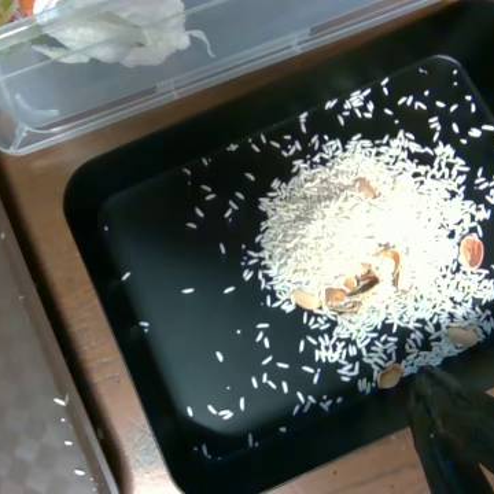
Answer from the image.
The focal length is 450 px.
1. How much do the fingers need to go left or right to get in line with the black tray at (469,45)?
About 0.172 metres right, I think.
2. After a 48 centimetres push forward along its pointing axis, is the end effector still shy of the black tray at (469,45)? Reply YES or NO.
NO.
